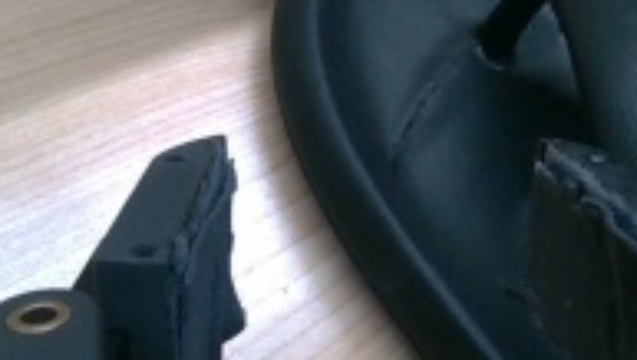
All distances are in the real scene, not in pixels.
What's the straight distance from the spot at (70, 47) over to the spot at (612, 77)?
Looks like 12.9 centimetres.
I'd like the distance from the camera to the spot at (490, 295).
The depth is 16.2 centimetres.
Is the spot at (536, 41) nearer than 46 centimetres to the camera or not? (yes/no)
Yes
